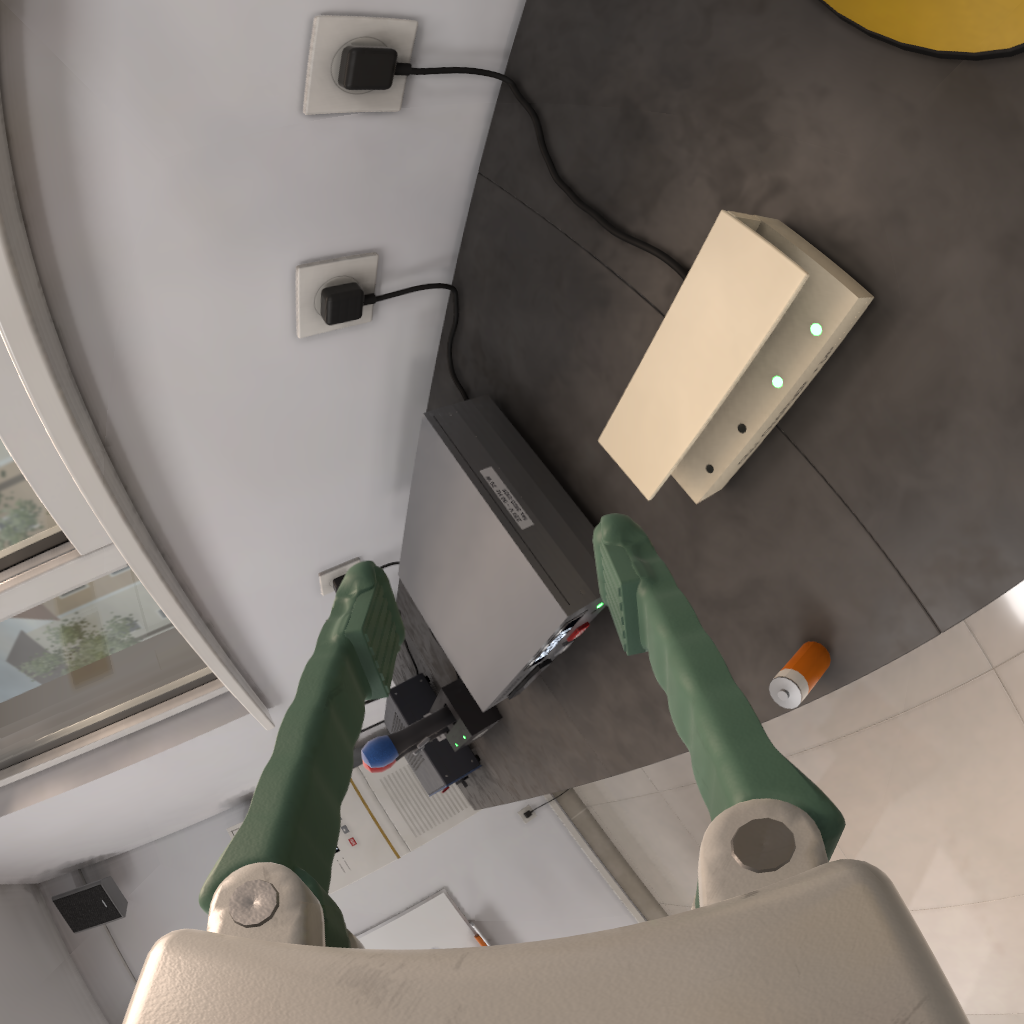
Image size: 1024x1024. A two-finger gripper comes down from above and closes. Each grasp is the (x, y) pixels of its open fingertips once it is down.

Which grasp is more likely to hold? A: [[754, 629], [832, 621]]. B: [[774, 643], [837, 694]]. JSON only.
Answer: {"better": "B", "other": "misses"}

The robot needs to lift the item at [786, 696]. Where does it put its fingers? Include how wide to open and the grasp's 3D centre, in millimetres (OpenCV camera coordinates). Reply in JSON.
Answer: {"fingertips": [[779, 649], [828, 691]], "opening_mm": 47, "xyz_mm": [201, 109, 308]}

